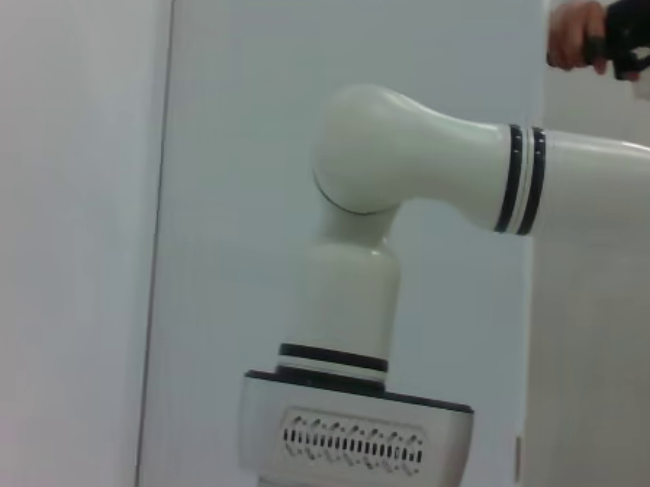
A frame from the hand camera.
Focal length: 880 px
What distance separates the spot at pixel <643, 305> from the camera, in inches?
Estimated at 67.3in.

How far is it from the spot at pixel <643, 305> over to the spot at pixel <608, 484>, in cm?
That's roughly 35.0cm.

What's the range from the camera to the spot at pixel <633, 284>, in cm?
171.0cm from the camera.

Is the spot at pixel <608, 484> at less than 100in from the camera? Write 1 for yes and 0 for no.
1

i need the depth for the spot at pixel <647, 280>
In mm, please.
About 1707mm.

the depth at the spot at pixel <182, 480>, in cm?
92.2cm, roughly.

